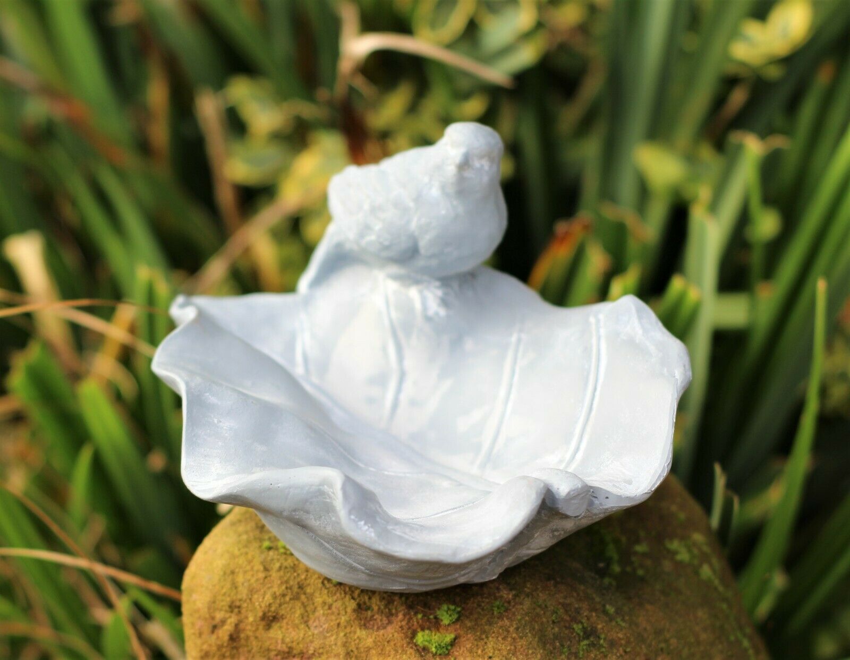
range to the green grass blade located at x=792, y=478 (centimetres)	46.8
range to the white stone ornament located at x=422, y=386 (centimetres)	41.2
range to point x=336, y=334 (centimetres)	42.3
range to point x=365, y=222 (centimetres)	40.8
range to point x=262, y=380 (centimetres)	39.5
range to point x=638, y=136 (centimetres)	61.3
